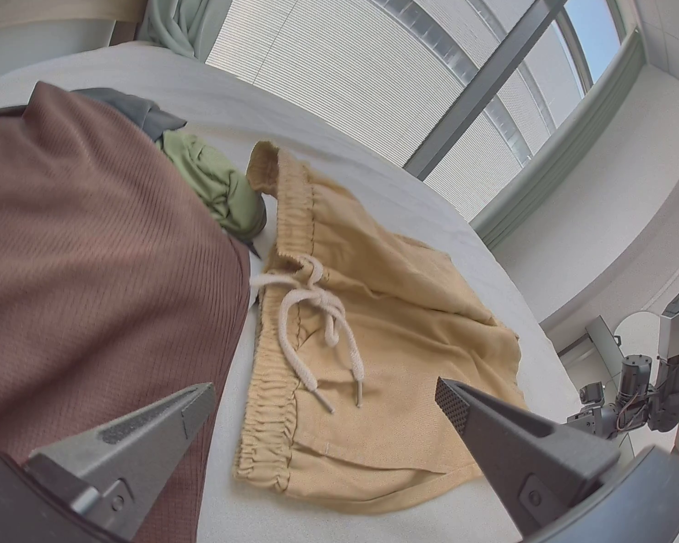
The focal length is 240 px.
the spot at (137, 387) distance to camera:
7.6cm
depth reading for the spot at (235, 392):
12.6cm
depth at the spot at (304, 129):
60.4cm
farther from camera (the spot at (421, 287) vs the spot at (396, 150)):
The spot at (396, 150)
